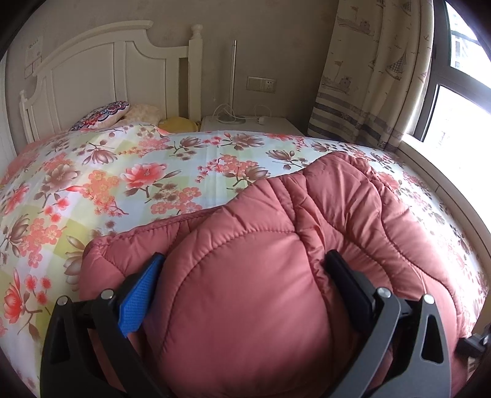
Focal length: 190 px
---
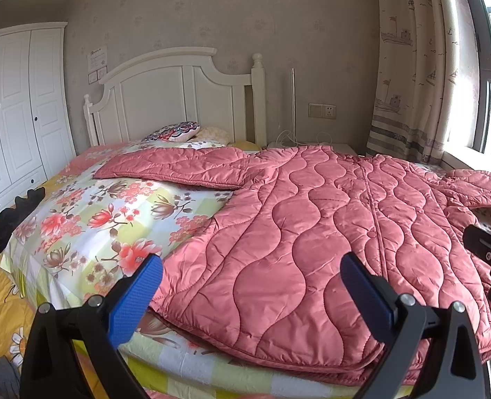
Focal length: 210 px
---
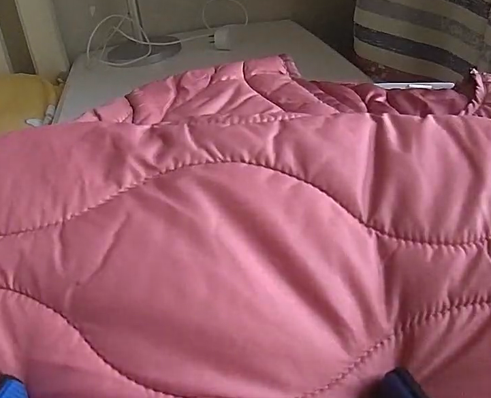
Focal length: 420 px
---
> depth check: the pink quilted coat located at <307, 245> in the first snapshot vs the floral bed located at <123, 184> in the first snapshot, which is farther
The floral bed
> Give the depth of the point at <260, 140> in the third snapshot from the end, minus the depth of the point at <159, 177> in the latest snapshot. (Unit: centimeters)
30.0 centimeters
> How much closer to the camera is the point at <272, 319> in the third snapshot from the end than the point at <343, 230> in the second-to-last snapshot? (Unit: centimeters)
21.7 centimeters
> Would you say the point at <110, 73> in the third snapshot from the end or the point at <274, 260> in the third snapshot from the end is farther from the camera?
The point at <110, 73> in the third snapshot from the end
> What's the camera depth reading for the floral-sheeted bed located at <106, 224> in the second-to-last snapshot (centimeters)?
32.7 centimeters
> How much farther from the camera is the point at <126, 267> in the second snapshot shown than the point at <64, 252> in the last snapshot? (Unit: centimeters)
16.4 centimeters
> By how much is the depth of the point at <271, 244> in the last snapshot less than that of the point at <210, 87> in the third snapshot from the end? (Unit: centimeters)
81.2 centimeters
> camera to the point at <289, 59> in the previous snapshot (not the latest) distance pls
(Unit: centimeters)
107.2 centimeters
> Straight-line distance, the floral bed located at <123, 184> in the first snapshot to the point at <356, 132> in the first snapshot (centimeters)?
88.3 centimeters
